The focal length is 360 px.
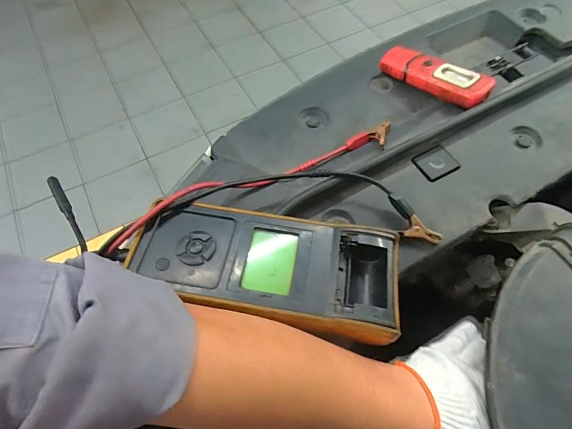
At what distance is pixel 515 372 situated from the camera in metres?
0.30

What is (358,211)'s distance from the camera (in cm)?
42.9

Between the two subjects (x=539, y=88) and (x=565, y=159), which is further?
(x=539, y=88)

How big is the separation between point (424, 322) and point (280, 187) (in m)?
0.26

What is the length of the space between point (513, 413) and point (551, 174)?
1.018ft

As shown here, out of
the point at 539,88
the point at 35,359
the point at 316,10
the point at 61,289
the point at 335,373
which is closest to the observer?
the point at 35,359

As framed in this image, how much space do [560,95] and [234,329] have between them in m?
0.58

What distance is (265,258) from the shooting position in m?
0.33

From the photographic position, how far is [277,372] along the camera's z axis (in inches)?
8.78

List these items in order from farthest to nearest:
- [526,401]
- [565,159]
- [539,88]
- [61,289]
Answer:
[539,88] → [565,159] → [526,401] → [61,289]

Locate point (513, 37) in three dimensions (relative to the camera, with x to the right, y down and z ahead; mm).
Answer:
(415, -323, 650)

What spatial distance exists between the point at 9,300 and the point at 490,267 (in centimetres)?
52.5

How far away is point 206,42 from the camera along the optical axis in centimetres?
219.5

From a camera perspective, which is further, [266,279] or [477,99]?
[477,99]

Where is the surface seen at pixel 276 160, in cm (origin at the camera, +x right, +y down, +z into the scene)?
(-1.4, -7.5, 49.5)

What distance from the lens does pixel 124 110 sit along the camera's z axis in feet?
6.73

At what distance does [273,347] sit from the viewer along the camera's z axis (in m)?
0.23

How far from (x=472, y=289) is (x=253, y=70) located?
74.23 inches

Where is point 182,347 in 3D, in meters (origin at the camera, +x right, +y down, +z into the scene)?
(-0.056, 0.072, 0.194)

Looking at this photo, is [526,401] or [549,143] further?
[549,143]

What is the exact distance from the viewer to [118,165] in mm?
1858

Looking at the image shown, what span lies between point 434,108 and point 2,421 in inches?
21.96

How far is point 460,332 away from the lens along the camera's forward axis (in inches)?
15.67
